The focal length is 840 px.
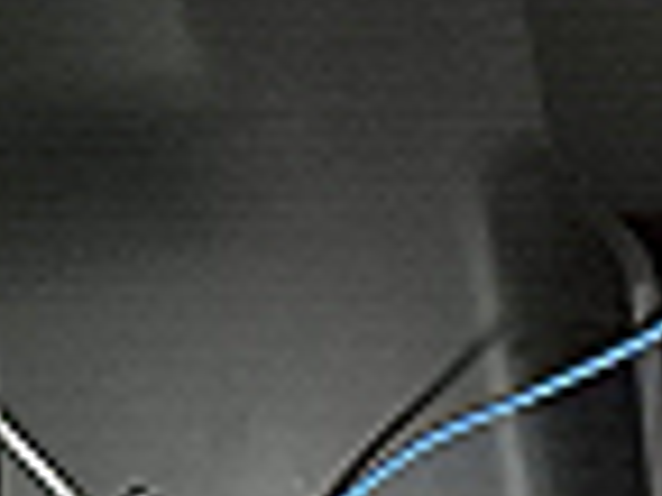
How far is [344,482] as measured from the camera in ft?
1.02

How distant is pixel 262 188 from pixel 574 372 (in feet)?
0.41

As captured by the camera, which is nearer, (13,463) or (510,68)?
(13,463)

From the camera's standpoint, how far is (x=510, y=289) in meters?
0.32

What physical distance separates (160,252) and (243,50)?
0.267 ft

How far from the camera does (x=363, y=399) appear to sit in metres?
0.31

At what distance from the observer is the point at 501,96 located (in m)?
0.33

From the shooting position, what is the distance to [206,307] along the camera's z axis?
304 mm

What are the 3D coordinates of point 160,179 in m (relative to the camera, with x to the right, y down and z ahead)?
(-0.062, -0.025, 0.301)

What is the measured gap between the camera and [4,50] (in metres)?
0.29

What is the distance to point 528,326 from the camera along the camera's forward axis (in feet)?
1.05

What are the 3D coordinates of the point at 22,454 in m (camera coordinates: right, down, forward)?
(-0.103, 0.069, 0.280)

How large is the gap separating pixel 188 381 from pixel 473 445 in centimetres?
10.7

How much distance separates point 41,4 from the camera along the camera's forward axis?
0.29 m

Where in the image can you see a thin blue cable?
(593, 372)

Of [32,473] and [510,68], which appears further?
[510,68]
